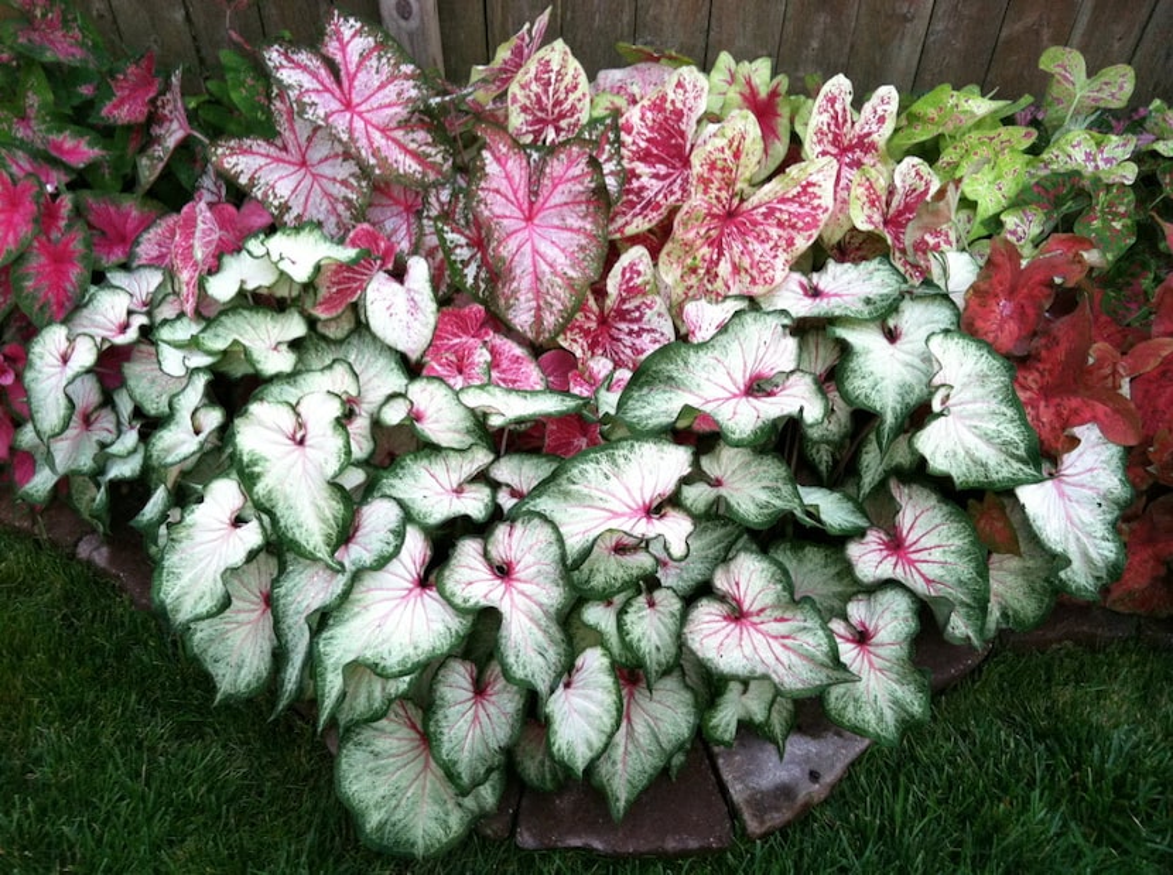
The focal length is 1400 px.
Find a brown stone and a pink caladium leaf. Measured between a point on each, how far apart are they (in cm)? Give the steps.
Brown stone: pixel (642, 824), depth ≈ 170.6 cm
Pink caladium leaf: pixel (539, 231), depth ≈ 180.6 cm
Difference across the image ≈ 75.0 cm
Depth difference = 180.6 − 170.6 = 10.0 cm
Total distance = √(difference across the image² + depth difference²) = √(75.0² + 10.0²) = 75.7 cm
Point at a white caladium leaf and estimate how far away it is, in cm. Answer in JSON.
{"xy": [727, 382], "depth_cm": 167.9}
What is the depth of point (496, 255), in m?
1.800
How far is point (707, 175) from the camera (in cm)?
182.5
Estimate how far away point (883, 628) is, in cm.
167.9
